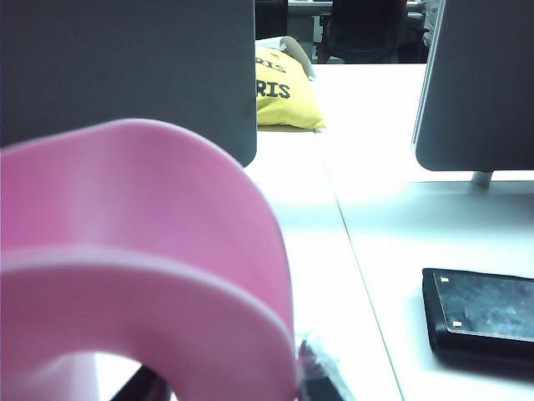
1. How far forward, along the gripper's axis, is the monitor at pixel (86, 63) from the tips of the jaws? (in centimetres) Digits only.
36.3
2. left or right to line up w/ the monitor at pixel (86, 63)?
left
